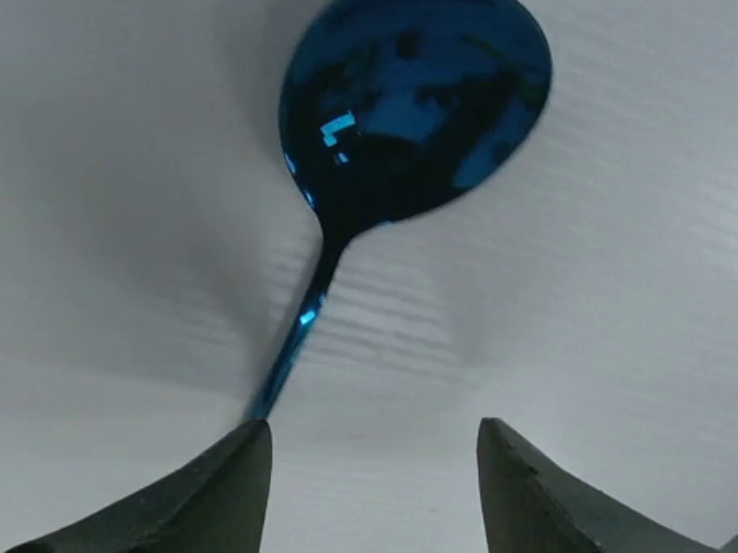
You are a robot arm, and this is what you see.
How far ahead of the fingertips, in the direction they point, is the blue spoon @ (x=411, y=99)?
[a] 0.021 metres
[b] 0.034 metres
a
